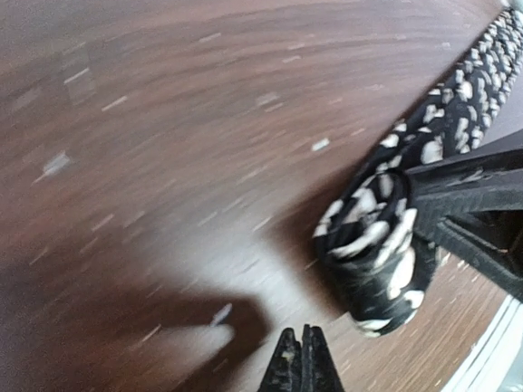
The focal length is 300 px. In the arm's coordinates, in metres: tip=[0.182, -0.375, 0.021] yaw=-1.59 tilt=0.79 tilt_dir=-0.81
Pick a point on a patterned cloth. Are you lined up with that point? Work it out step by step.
Patterned cloth: at (382, 267)
Spot straight below the gripper: (280, 326)
Gap right in the picture ≈ 0.025 m
Gap up in the picture ≈ 0.024 m
Picture right, in the arm's axes = (cos(yaw), sin(yaw)) = (cos(-1.59), sin(-1.59)) = (-0.019, -1.000)
Picture up, in the arm's axes = (-sin(yaw), cos(yaw)) = (1.000, -0.019)
Move = gap right * picture right + gap up * picture up = 0.025 * (-0.019, -1.000) + 0.024 * (1.000, -0.019) = (0.024, -0.025) m
Target = tip + move = (0.182, -0.375) + (0.024, -0.025) = (0.206, -0.400) m
Distance to move = sqrt(0.024^2 + (-0.025)^2) = 0.035 m
Lined up (within 0.02 m)? 0.035 >= 0.02, so no
